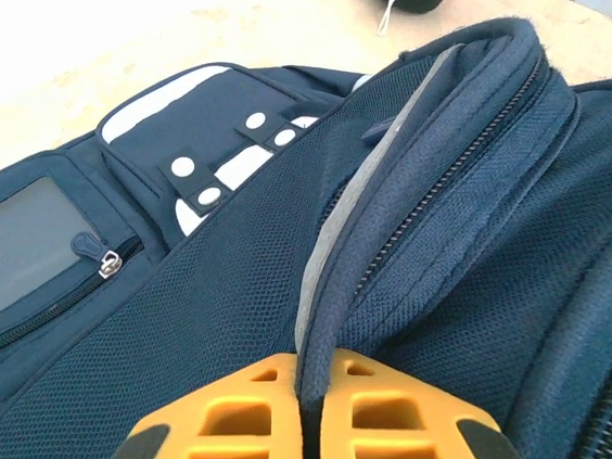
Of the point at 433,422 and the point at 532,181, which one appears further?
the point at 532,181

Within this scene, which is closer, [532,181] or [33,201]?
[532,181]

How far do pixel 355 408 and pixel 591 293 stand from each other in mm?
66

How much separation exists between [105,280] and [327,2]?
40.8cm

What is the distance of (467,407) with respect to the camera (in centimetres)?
6.7

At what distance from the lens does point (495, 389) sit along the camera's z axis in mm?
95

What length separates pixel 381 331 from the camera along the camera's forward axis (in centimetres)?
10.0

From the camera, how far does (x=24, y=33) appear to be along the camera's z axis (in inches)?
16.44

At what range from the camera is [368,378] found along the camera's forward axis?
0.078 metres

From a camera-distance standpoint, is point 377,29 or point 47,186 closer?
point 47,186

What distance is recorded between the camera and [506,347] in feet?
0.322

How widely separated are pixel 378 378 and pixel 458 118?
0.058 metres

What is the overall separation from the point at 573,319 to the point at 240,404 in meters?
0.077

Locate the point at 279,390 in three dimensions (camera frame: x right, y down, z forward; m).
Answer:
(-0.005, 0.028, 0.074)

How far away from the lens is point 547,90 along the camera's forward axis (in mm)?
116

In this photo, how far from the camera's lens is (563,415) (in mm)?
90

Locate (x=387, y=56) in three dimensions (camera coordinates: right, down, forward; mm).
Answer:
(87, -182, 440)
